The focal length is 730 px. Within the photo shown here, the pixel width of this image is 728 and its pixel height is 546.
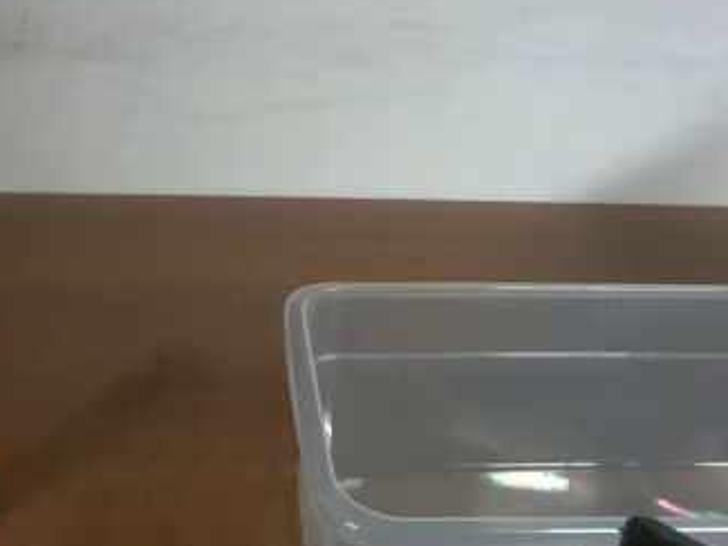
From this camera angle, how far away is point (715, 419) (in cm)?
37.3

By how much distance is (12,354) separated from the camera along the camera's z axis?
0.395 m

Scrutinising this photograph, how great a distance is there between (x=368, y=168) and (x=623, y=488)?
35.5 cm

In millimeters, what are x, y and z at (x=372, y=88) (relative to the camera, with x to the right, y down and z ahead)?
(5, -149, 603)

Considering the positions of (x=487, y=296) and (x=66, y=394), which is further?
(x=66, y=394)

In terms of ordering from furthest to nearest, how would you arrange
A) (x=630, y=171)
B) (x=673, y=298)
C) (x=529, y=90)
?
(x=630, y=171) → (x=529, y=90) → (x=673, y=298)

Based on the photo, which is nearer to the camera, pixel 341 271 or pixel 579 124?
pixel 341 271

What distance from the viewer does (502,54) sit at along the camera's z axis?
609 millimetres

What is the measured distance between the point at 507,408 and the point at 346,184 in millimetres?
331

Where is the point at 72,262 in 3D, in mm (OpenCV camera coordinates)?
(-206, -7, 493)

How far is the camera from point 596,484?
0.362 metres

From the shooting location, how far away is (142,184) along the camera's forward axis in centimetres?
60.5

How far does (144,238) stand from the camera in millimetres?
539

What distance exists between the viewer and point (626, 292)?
330 millimetres

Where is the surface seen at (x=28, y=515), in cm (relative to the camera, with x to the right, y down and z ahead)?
(-14.7, 10.6, 29.8)

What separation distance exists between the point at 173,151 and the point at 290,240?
0.133 metres

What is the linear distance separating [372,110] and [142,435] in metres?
0.357

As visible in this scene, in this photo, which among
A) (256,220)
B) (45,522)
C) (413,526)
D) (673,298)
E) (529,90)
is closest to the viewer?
(413,526)

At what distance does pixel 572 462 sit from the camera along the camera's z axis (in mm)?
371

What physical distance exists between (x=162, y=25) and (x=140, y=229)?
0.517 feet

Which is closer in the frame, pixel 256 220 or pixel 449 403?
pixel 449 403

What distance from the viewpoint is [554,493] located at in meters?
0.352

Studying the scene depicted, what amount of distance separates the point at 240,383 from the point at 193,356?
3.7 centimetres
